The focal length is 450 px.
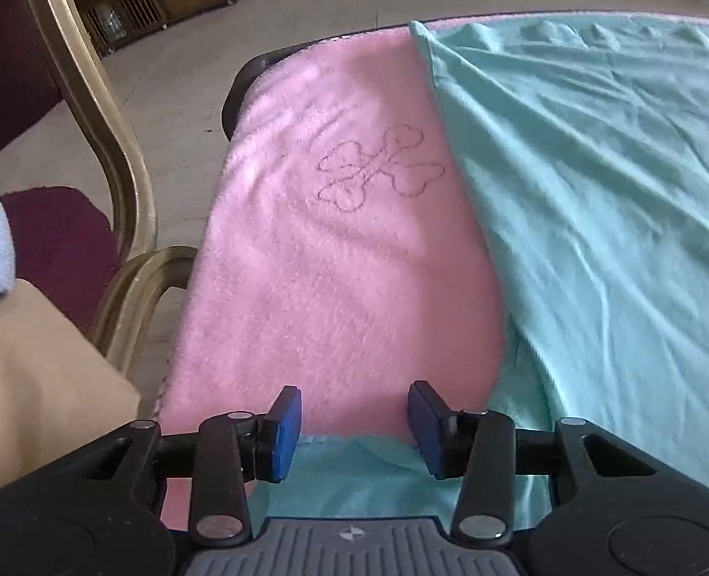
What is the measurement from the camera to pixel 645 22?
269mm

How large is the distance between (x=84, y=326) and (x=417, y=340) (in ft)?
0.529

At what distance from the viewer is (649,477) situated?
0.210ft

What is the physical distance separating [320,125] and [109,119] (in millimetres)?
138

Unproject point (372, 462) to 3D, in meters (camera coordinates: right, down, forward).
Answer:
(0.006, 0.059, 0.143)

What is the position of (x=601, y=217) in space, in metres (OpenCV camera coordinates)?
(0.110, -0.031, 0.177)

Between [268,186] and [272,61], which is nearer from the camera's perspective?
[268,186]

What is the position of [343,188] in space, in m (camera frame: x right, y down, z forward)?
(-0.006, -0.052, 0.232)

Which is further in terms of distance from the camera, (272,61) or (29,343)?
(272,61)

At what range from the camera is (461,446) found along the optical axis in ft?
0.331

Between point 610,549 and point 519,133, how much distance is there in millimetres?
209

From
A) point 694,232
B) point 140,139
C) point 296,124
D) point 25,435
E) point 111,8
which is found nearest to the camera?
point 25,435

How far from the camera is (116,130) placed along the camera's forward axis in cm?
24.7

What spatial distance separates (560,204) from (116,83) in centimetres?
184.7

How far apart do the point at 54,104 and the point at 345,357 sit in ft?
0.827

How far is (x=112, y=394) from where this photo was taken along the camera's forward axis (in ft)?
0.511

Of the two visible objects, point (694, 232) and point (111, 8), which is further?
point (111, 8)

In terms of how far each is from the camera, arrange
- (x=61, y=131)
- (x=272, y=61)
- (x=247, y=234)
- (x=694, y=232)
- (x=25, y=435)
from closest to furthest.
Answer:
(x=25, y=435)
(x=694, y=232)
(x=247, y=234)
(x=272, y=61)
(x=61, y=131)

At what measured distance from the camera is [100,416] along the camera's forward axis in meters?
0.146

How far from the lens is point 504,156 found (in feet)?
0.675

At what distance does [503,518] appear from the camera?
0.203ft

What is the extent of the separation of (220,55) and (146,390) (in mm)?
1435

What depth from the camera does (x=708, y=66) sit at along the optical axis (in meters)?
0.227
